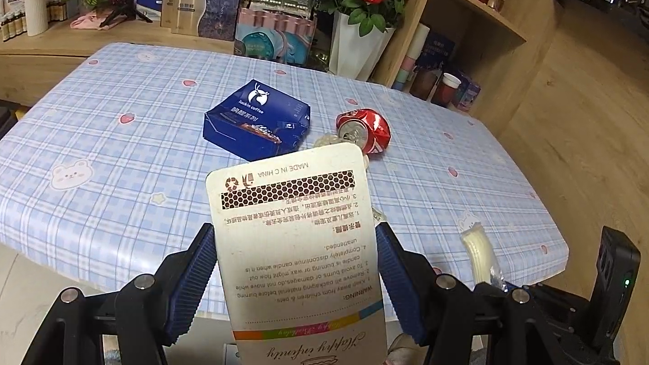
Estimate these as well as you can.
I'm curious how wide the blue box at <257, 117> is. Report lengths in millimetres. 152 mm
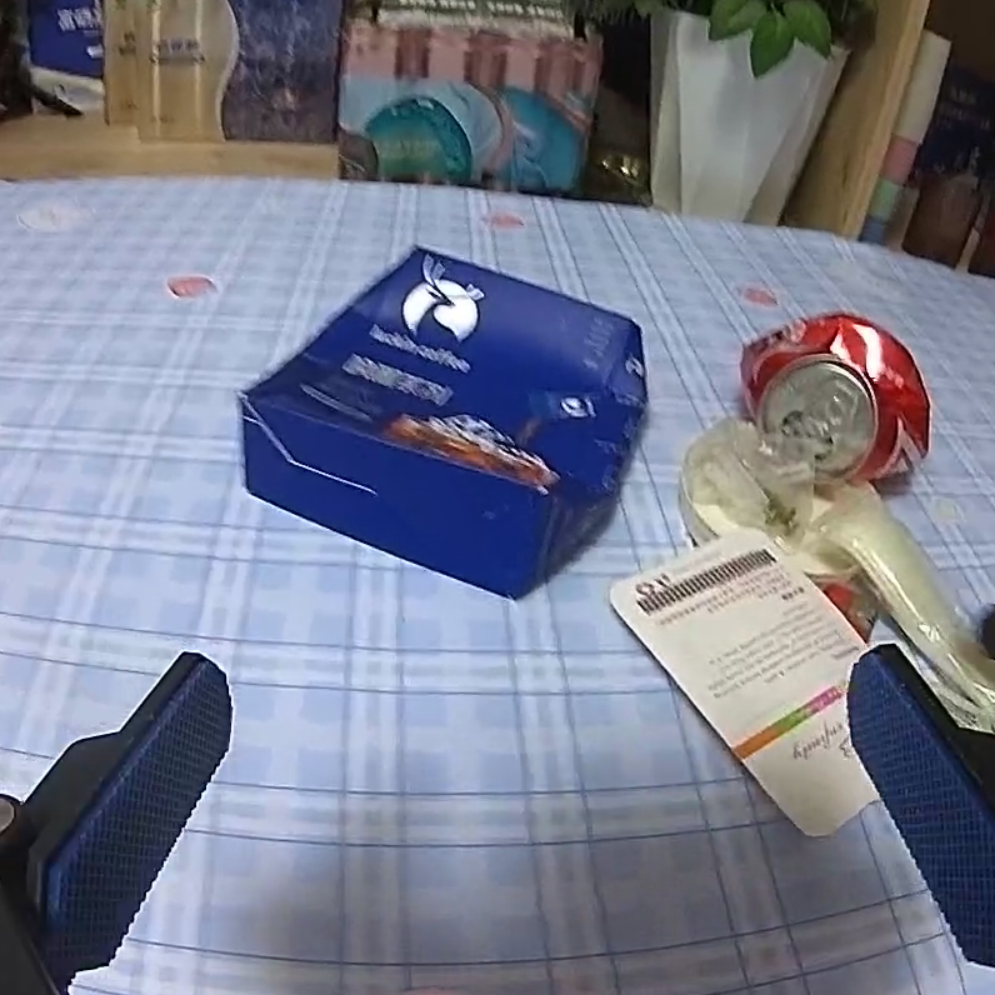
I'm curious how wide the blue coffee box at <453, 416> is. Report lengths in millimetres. 149 mm
